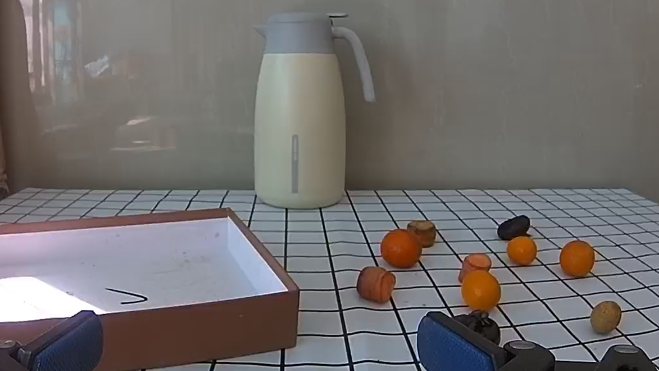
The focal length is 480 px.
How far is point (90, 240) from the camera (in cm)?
47.5
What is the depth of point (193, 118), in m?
0.782
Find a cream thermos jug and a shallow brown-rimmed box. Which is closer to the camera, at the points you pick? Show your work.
Cream thermos jug: at (299, 96), depth ~ 62.8 cm
Shallow brown-rimmed box: at (182, 287), depth ~ 42.3 cm
Compare the depths: 42.3 < 62.8
Answer: shallow brown-rimmed box
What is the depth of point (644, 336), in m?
0.289
